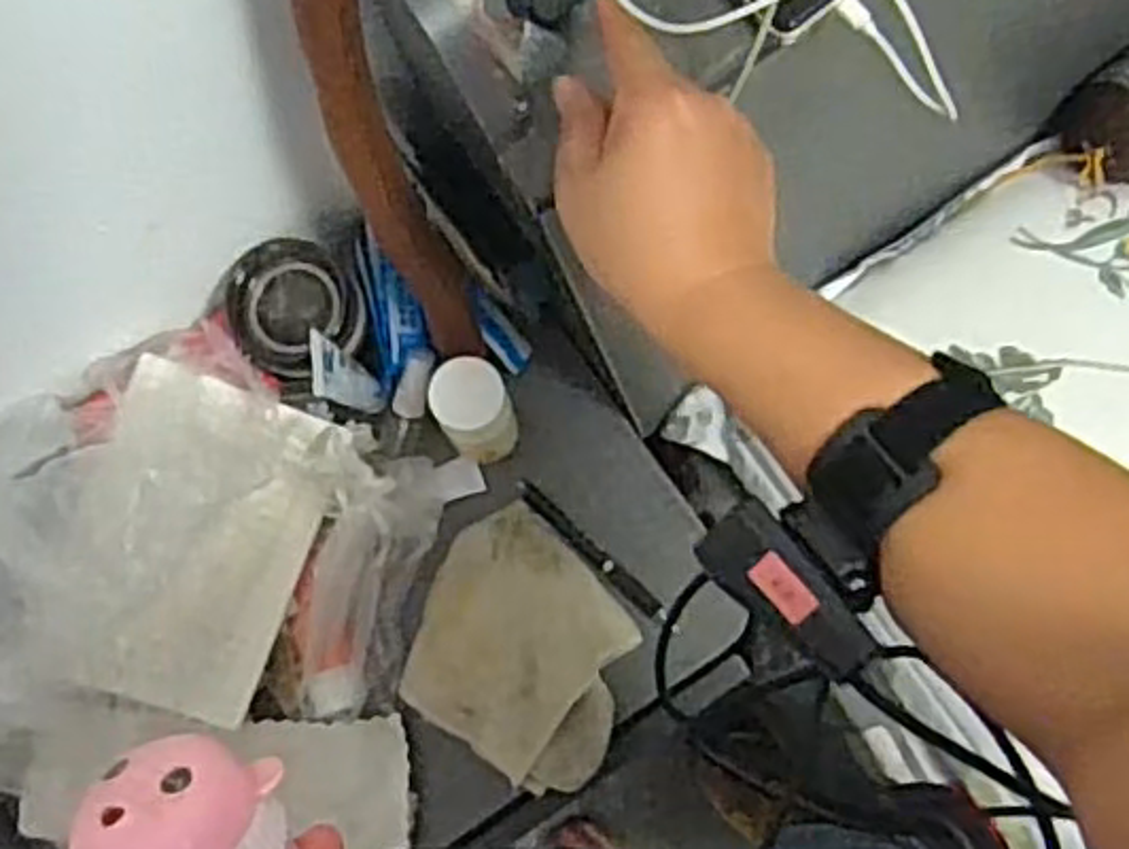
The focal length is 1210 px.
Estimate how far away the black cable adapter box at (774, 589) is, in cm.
40.8
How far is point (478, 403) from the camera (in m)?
0.73
